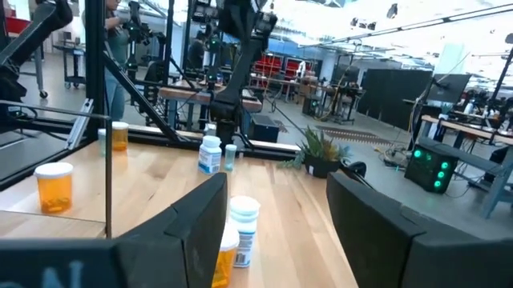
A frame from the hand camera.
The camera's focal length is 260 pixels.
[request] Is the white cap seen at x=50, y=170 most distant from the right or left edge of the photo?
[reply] Right
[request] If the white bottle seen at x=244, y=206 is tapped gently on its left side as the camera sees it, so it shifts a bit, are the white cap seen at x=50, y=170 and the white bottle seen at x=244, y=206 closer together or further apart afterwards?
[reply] Further apart
